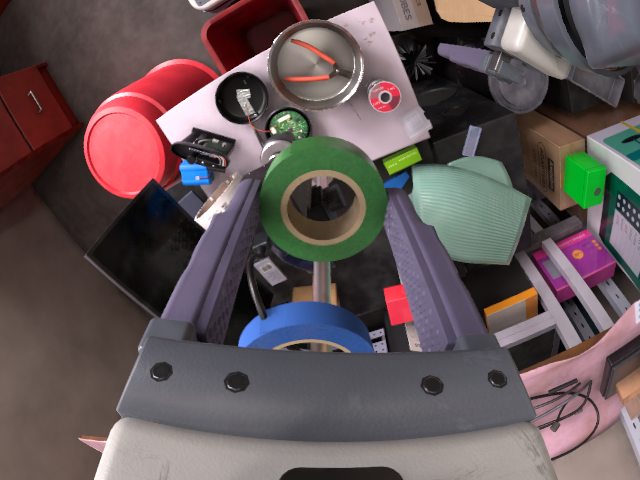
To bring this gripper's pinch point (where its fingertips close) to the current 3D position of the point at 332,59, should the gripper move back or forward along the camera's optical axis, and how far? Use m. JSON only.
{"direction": "forward", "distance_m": 0.305}

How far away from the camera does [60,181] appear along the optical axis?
1.313m

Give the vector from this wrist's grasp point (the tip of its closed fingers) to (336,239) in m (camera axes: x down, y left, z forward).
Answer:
(0.021, -0.007, -0.001)

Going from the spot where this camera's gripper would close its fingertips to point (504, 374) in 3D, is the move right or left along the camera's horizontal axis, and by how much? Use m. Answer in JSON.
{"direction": "right", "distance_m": 0.037}

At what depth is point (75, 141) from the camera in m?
1.198

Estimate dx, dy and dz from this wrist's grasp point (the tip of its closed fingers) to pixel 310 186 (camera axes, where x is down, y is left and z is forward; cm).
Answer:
(-4.9, 1.4, 26.2)

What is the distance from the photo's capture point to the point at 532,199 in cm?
100.5

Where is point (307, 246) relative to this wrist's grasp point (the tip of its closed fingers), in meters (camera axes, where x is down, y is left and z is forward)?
(0.025, 0.008, 0.001)

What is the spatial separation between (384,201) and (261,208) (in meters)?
0.059

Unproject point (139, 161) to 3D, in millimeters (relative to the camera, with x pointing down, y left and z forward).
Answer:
(-217, 498, 799)

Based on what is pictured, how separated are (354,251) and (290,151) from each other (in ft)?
0.201

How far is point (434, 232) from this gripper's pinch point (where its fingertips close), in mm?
63

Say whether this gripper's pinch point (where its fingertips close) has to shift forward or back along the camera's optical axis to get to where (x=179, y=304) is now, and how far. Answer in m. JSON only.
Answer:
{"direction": "back", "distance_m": 0.083}

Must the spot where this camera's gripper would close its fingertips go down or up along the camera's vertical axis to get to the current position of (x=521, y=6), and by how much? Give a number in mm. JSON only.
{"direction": "up", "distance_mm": 87}

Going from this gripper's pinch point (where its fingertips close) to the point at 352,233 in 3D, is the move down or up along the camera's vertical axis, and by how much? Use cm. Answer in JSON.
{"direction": "down", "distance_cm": 1.8}

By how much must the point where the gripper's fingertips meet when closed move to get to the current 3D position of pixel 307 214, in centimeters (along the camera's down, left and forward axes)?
(-0.9, 1.7, 23.4)

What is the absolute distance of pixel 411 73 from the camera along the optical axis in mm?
819

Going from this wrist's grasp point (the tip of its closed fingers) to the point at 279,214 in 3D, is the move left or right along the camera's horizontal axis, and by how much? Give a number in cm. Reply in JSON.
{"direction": "left", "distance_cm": 2.1}

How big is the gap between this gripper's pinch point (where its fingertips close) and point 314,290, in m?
0.192

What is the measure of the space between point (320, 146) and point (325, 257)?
0.194 feet
